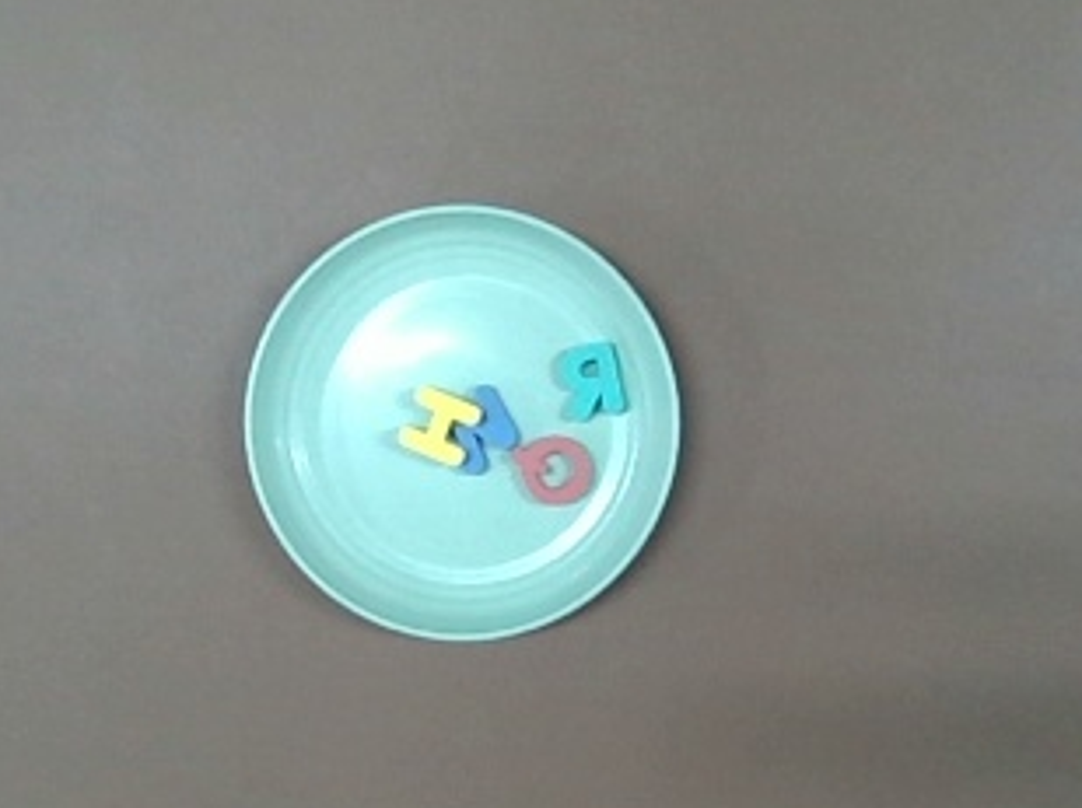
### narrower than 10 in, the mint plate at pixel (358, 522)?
Yes.

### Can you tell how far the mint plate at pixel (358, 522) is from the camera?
Roughly 25.4 in.

